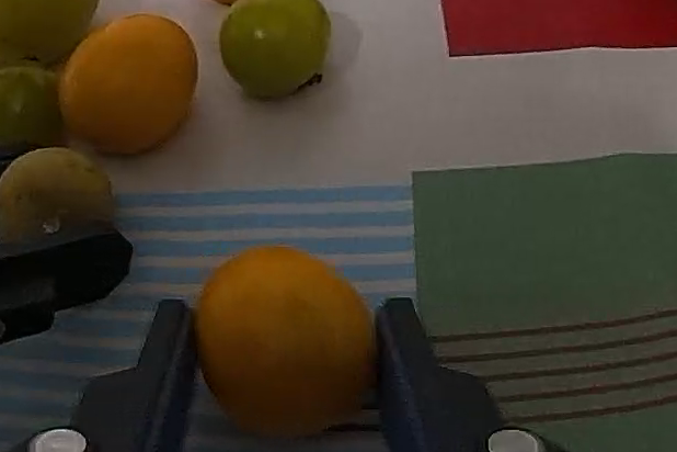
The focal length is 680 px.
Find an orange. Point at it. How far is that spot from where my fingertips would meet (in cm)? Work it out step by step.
Where the fingertips would meet: at (289, 323), depth ≈ 12.9 cm
Orange: at (283, 329), depth ≈ 10.6 cm
Ahead = object depth − fingertip depth = 10.6 − 12.9 = -2.3 cm
Right of the fingertips ≈ -0.1 cm
Down from the fingertips ≈ -0.6 cm
Distance = √(ahead² + right² + down²) = √((-2.3)² + (-0.1)² + (-0.6)²) = 2.4 cm
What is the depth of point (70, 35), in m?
0.19
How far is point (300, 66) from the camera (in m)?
0.17
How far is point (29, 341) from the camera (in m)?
0.14
